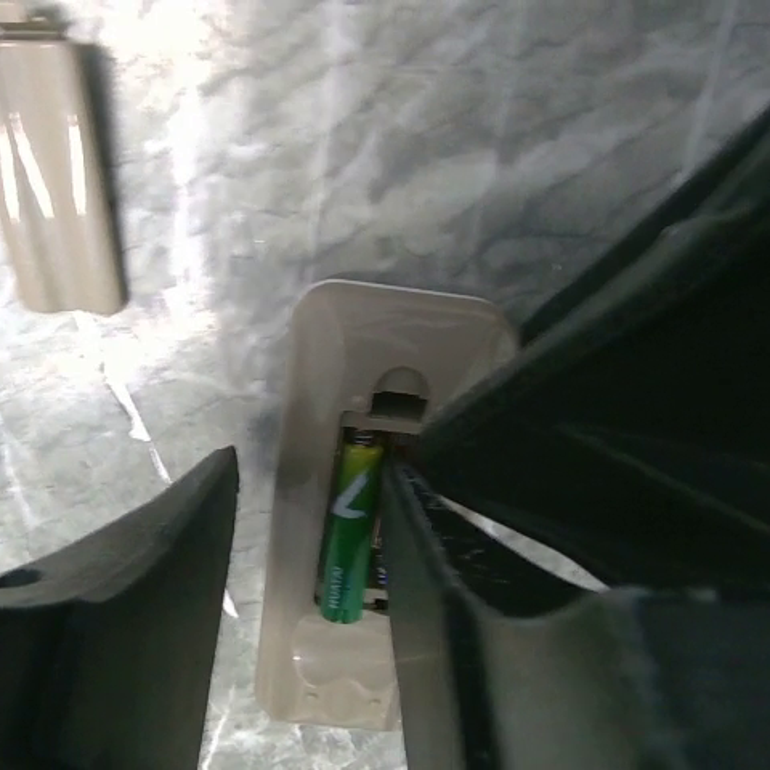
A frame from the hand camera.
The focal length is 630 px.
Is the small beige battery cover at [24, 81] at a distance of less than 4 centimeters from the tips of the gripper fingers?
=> No.
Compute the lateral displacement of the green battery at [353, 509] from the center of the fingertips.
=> Right by 1.0 centimeters.
